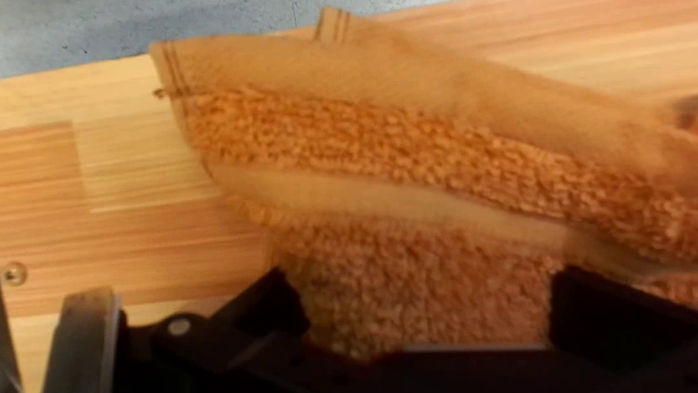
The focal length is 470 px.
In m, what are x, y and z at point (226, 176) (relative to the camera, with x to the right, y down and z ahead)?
(-0.035, -0.006, 0.134)

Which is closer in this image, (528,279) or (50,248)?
(528,279)

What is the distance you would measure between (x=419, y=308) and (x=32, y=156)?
0.130 m

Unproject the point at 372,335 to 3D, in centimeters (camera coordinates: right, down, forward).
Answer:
(0.6, 3.7, 12.6)

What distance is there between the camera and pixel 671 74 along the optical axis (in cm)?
13.2

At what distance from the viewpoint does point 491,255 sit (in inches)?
5.01

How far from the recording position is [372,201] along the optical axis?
0.129 m

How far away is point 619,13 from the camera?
0.431ft

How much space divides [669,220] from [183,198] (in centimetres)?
13.4

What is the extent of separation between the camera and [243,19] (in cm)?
71.7

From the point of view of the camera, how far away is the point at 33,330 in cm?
15.8

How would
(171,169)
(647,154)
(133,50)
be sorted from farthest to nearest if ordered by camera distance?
1. (133,50)
2. (171,169)
3. (647,154)

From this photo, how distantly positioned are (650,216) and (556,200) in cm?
2.2

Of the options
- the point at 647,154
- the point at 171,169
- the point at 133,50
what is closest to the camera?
the point at 647,154

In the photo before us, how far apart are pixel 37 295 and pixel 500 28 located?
169 mm

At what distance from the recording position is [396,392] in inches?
2.95

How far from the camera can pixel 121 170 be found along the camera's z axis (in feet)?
0.488

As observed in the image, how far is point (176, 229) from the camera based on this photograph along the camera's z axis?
149 mm

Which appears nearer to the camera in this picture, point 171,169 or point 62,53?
point 171,169

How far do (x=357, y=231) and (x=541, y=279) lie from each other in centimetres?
5.0

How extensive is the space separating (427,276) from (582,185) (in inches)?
1.79

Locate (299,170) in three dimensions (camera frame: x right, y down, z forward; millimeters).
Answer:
(-14, -7, 130)

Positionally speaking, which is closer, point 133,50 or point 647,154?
point 647,154
